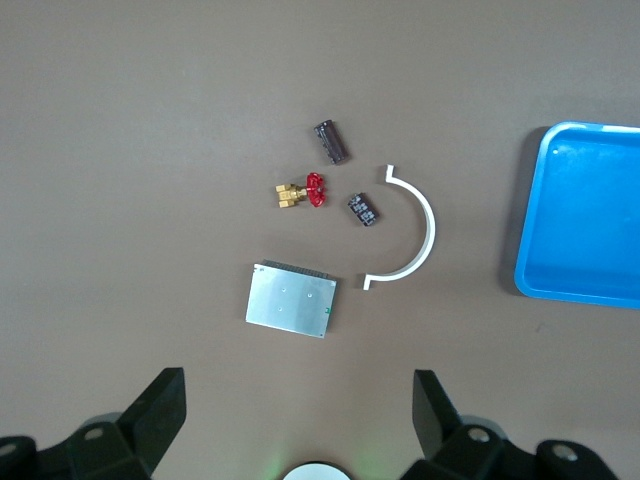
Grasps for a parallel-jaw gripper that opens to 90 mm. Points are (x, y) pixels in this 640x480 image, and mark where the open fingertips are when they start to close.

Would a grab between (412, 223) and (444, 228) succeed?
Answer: Yes

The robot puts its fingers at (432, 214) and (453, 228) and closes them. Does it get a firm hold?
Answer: No

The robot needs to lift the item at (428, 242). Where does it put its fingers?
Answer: [[417, 235], [437, 238]]

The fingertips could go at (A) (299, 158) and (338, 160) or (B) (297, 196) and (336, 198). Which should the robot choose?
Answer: B

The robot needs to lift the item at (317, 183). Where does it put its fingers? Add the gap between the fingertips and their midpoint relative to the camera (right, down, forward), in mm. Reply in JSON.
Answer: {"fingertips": [[301, 191], [329, 188]], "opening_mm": 44, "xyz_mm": [-12, -84, 603]}

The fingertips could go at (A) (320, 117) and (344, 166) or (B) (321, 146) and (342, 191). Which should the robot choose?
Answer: A

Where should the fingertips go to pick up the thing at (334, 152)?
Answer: [[318, 150], [346, 134]]

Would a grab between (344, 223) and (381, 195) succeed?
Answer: Yes

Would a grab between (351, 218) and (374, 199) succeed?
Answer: Yes

